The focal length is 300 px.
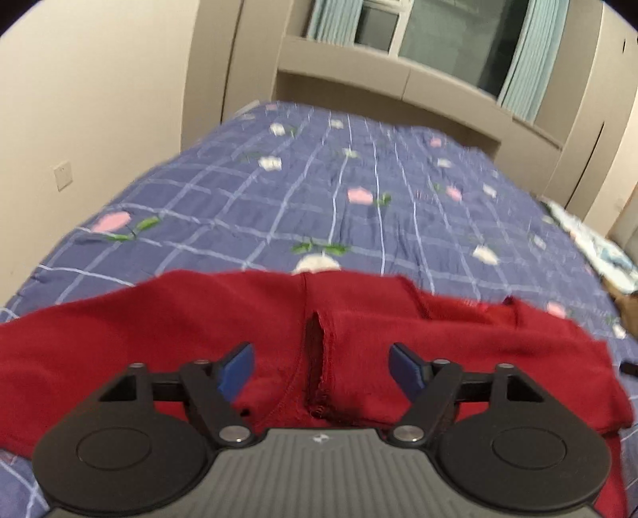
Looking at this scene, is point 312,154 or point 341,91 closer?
point 312,154

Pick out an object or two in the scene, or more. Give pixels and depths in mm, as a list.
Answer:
- red garment (159, 330): 178 mm

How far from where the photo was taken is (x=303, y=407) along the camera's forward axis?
0.172m

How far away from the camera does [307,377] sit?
190 mm

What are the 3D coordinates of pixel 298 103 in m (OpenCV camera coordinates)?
(-0.141, -1.034, 1.542)

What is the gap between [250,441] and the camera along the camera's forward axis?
58 mm

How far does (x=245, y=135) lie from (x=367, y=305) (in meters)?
0.519

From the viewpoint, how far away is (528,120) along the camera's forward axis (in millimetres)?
1620

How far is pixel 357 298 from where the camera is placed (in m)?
0.248

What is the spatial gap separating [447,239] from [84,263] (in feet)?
1.549

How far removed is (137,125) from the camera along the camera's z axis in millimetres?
1096

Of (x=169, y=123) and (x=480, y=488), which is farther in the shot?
(x=169, y=123)

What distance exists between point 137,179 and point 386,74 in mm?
1447

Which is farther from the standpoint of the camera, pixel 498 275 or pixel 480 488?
pixel 498 275

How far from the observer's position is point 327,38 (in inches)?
57.82

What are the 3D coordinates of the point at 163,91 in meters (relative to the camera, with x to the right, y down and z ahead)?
(-0.841, -0.990, 1.180)

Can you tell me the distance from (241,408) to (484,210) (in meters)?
0.621

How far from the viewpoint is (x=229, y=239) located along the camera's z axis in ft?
0.983
